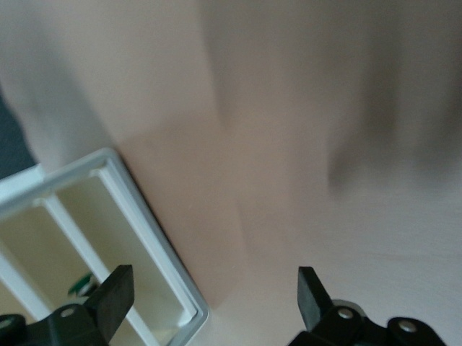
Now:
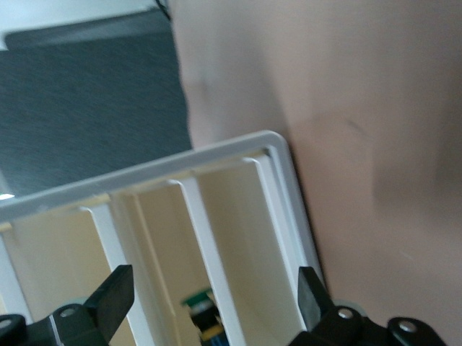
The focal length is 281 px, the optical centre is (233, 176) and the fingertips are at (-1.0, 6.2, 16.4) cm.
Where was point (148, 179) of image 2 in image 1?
[15, 203]
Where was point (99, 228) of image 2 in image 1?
out of view
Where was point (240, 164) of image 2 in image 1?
[89, 176]
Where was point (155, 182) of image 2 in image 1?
[21, 205]
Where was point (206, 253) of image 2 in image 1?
[82, 250]
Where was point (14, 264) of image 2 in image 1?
out of view
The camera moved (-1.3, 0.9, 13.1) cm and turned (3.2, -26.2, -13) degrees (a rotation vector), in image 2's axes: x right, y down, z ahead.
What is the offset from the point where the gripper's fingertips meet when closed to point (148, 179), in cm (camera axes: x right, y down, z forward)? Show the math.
Match in image 1: (15, 203)
Lens distortion: small, but the parallax is too slight for a reliable depth
Estimated depth ≈ 20.5 cm
Right of the camera = (x − centre x) × depth / focal length = (148 − 233) × 20.5 / 281 = -6.2 cm
Down from the camera = (y − centre y) × depth / focal length = (179 − 176) × 20.5 / 281 = 0.2 cm
From the fingertips = (right, down, depth) − fingertips = (-6.2, 0.2, 20.5) − (-1.0, 6.2, 16.4) = (-5.2, -6.0, 4.1) cm
Between the fingers? no
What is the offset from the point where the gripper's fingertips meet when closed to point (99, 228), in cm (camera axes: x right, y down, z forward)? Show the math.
Match in image 1: out of view, so can't triangulate
Estimated depth ≈ 20.2 cm
Right of the camera = (x − centre x) × depth / focal length = (99 − 233) × 20.2 / 281 = -9.6 cm
Down from the camera = (y − centre y) × depth / focal length = (228 − 176) × 20.2 / 281 = 3.7 cm
From the fingertips = (right, down, depth) − fingertips = (-9.6, 3.7, 20.2) − (-1.0, 6.2, 16.4) = (-8.6, -2.5, 3.8) cm
Between the fingers? no
